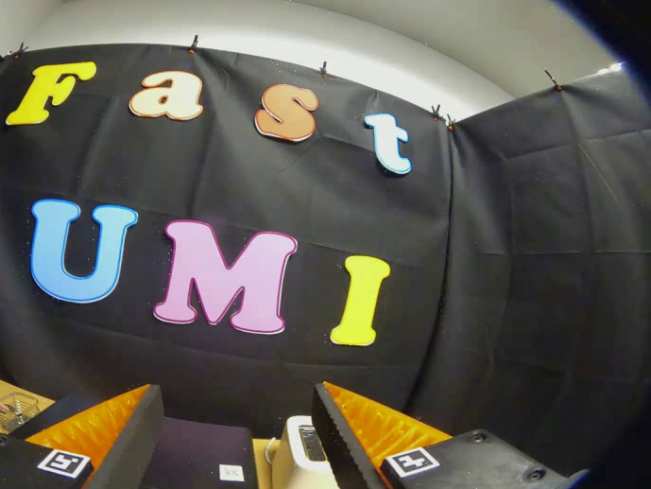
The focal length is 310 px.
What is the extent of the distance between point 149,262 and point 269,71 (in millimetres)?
891

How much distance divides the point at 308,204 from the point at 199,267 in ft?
1.258

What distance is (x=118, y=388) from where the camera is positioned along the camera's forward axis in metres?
0.620

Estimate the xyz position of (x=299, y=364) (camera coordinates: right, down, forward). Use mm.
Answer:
(-58, 396, 836)

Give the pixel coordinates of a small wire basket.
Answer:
(18, 409)

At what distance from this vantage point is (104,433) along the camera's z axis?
6.9 cm

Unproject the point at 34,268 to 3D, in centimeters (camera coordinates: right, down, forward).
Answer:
(-79.3, 6.5, 57.5)

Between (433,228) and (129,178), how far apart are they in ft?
3.413

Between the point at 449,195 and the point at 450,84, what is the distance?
0.927 m

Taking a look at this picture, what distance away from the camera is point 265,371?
79.3 centimetres

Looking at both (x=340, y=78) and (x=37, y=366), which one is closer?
(x=37, y=366)

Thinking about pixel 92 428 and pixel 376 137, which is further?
pixel 376 137

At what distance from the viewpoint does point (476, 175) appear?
1.175 meters

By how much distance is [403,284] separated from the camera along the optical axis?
102.4cm

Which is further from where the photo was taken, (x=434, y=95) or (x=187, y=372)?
(x=434, y=95)

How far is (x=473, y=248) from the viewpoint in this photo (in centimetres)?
109.6

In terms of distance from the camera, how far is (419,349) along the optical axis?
1.023 metres

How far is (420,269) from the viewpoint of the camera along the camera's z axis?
3.495 feet
